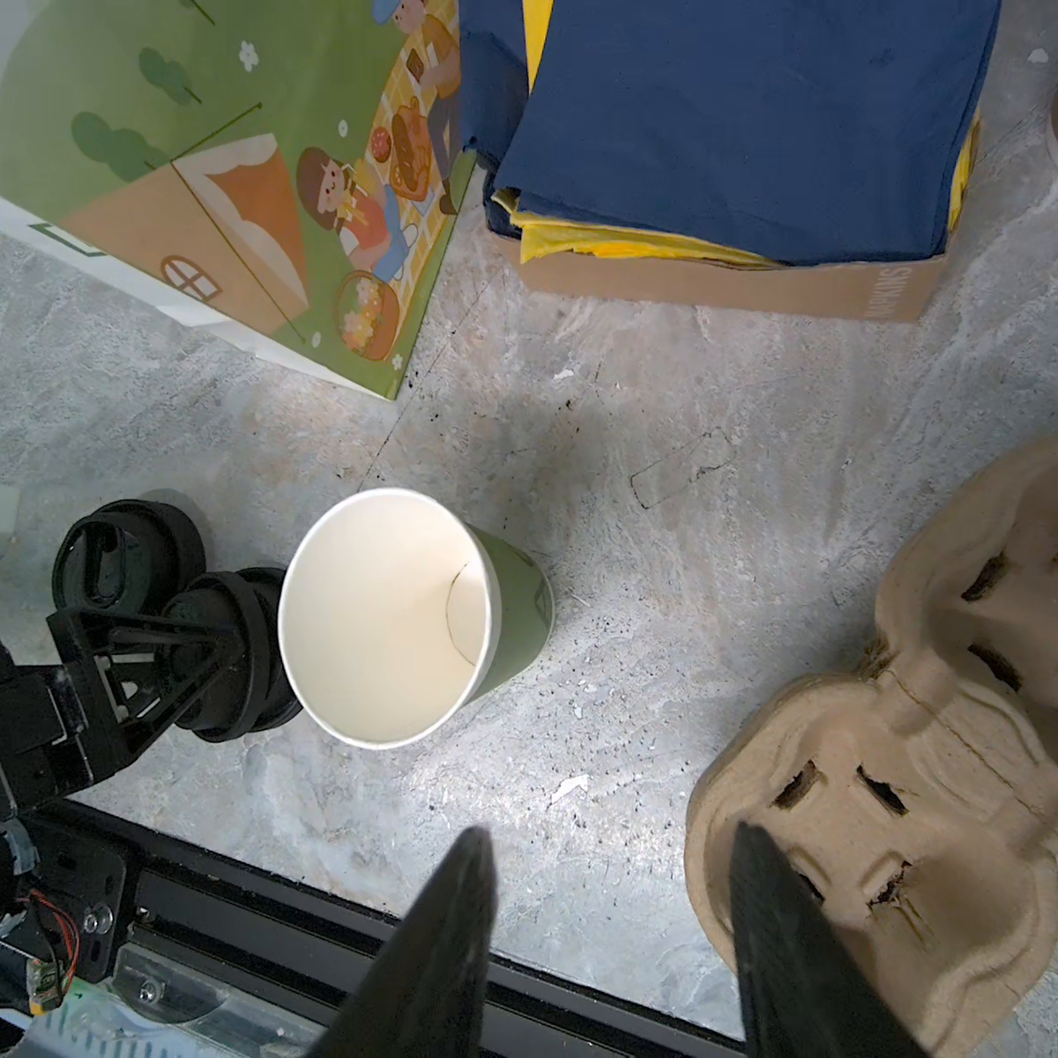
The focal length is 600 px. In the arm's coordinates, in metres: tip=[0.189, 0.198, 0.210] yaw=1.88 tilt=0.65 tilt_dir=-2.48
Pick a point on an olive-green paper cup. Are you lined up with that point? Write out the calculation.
Olive-green paper cup: pixel (390, 614)
Going straight down, the gripper lands at: (710, 691)
Error right in the picture ≈ -0.142 m
Error up in the picture ≈ 0.035 m
Picture right, in the arm's axes = (cos(yaw), sin(yaw)) = (cos(1.88), sin(1.88)) = (-0.304, 0.953)
Picture up, in the arm's axes = (-sin(yaw), cos(yaw)) = (-0.953, -0.304)
Move = error right · picture right + error up · picture up = -0.142 · (-0.304, 0.953) + 0.035 · (-0.953, -0.304) = (0.010, -0.146) m
New position = tip + move = (0.189, 0.198) + (0.010, -0.146) = (0.199, 0.052) m
Distance to move = √(0.010² + (-0.146)²) = 0.146 m
Lined up (within 0.02 m)? 0.146 ≥ 0.02, so no
